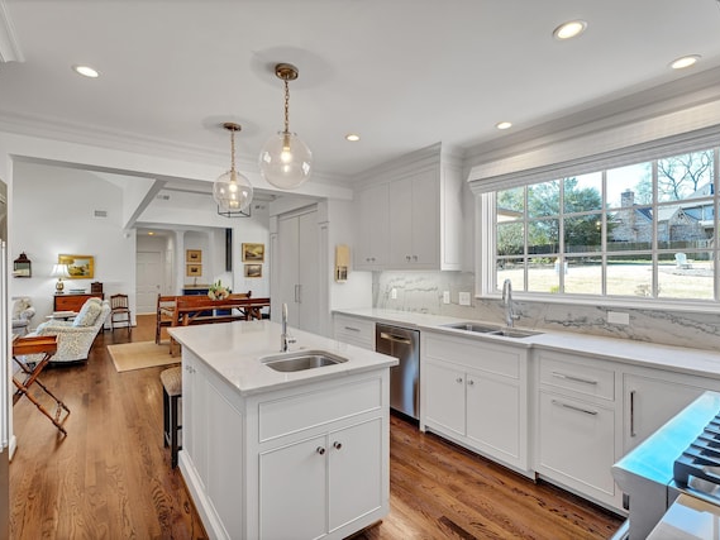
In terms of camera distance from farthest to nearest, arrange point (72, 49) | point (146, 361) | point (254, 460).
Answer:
point (146, 361) > point (72, 49) > point (254, 460)

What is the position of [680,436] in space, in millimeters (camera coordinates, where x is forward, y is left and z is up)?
(1018, -856, -447)

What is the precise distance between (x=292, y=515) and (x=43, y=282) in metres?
8.97

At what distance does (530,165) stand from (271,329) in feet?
7.96

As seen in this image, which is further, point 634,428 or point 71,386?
point 71,386

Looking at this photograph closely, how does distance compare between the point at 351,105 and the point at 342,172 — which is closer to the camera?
the point at 351,105

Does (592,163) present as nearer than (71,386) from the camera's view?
Yes

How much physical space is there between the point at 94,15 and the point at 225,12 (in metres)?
0.59

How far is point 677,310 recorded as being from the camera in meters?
2.34

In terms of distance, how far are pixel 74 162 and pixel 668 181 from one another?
4.33m

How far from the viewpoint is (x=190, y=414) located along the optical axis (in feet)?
7.54

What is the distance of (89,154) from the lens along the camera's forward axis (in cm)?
290

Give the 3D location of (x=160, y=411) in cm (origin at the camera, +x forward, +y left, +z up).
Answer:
(354, 194, -137)

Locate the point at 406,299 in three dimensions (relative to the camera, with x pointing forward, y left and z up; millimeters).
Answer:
(4215, -525, -329)

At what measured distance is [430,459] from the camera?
2.71 meters

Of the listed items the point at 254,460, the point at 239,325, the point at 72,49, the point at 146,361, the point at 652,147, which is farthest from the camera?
the point at 146,361

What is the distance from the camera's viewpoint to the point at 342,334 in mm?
4191

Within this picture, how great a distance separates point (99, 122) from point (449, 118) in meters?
2.63

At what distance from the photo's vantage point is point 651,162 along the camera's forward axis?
2571mm

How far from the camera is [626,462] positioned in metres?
0.88

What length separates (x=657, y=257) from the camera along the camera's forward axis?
256cm

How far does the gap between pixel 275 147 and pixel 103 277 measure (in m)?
8.51

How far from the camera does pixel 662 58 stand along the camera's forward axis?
2.02 m
